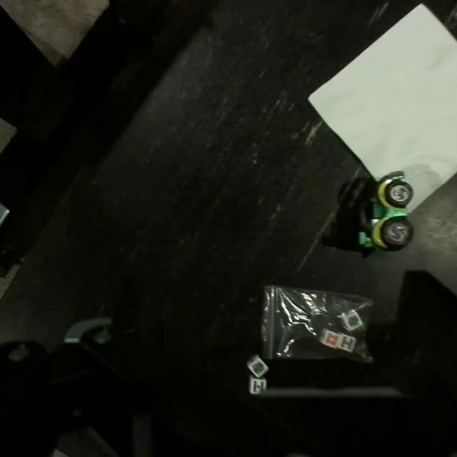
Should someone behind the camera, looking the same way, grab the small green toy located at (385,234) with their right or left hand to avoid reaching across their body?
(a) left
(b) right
b
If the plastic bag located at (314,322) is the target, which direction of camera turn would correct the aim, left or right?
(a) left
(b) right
b
